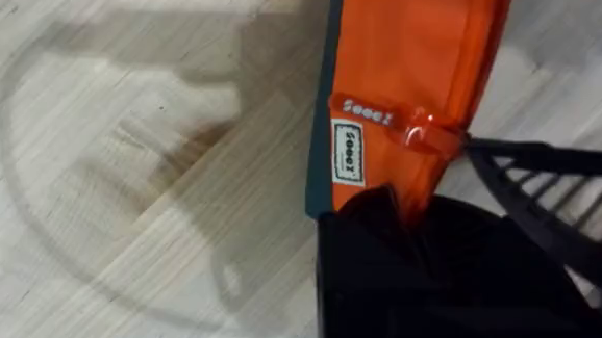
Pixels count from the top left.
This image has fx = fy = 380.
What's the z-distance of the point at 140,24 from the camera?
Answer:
About 217 millimeters from the camera.
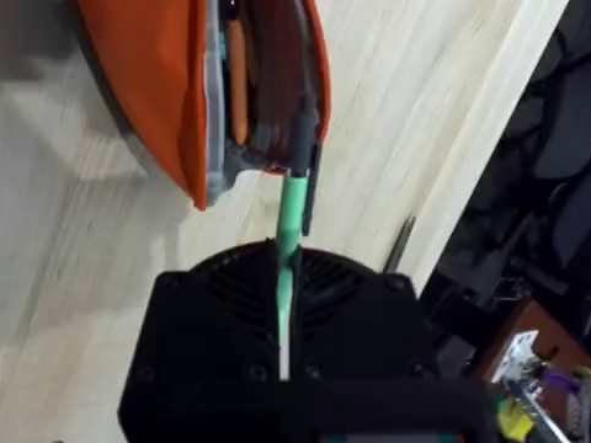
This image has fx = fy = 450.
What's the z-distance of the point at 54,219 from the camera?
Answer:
About 268 millimeters from the camera.
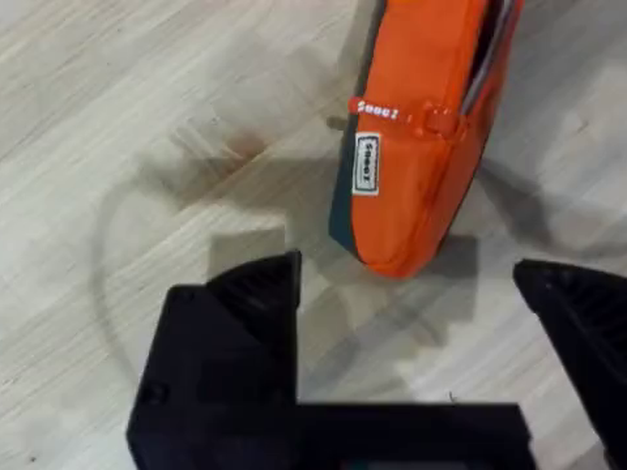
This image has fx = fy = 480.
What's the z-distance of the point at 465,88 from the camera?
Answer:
About 248 millimeters from the camera.
